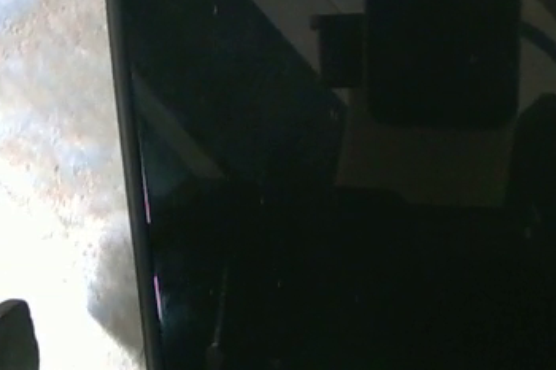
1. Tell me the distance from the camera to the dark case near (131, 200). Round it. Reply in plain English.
In this image, the depth of the dark case near (131, 200) is roughly 10 centimetres.
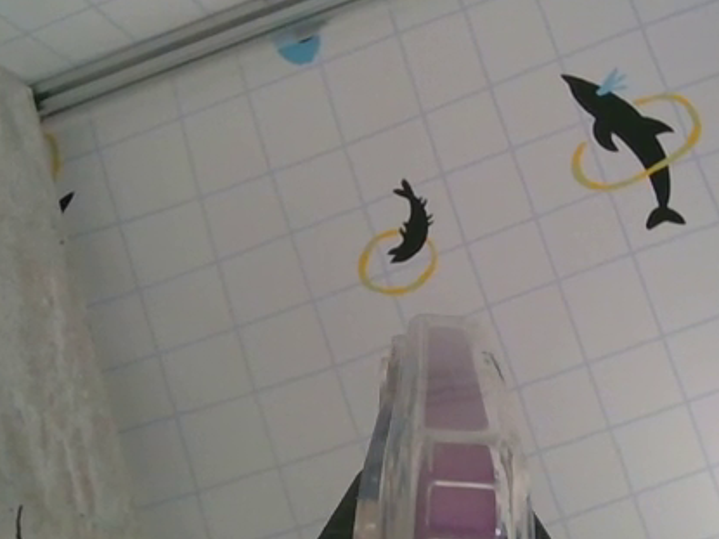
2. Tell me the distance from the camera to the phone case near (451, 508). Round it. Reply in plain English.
In this image, the depth of the phone case near (451, 508) is roughly 7 centimetres.
